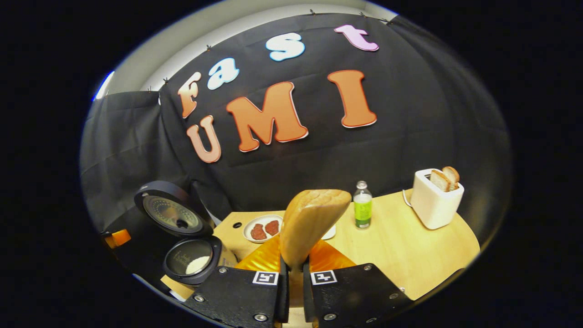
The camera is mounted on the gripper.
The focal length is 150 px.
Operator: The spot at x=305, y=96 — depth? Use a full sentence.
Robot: In camera coordinates, the spot at x=305, y=96 has a depth of 565 mm.
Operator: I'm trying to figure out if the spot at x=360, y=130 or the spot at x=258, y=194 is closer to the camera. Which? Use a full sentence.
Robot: Checking the spot at x=360, y=130 against the spot at x=258, y=194, the one with less depth is the spot at x=360, y=130.
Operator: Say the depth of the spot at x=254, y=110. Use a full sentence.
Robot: The estimated depth of the spot at x=254, y=110 from the camera is 638 mm.
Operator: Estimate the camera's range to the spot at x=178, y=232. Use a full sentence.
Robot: The spot at x=178, y=232 lies at roughly 338 mm from the camera.
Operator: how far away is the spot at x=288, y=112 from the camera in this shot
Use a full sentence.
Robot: From where the picture was taken, the spot at x=288, y=112 is about 608 mm away.
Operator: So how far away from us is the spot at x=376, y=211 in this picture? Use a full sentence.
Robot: The distance between the camera and the spot at x=376, y=211 comes out to 521 mm.
